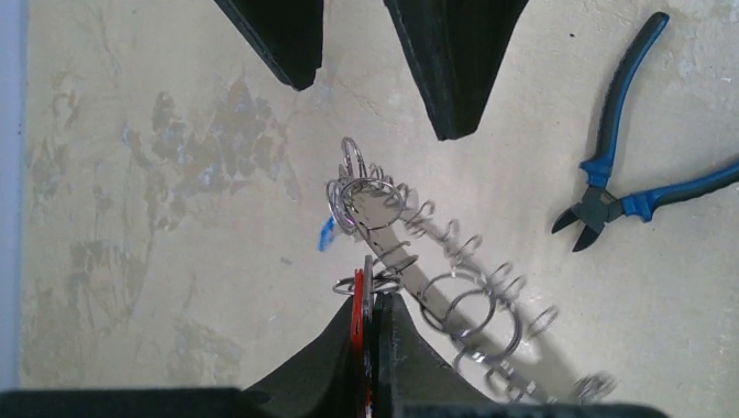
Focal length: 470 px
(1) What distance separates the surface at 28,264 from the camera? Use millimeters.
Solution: The surface at 28,264 sits about 538 millimeters away.
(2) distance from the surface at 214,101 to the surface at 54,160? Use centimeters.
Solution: approx 21.3 centimeters
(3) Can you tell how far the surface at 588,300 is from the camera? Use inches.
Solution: 12.3 inches from the camera.
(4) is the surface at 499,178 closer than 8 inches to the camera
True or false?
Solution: False.
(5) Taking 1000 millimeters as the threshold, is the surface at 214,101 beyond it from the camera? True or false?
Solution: False.
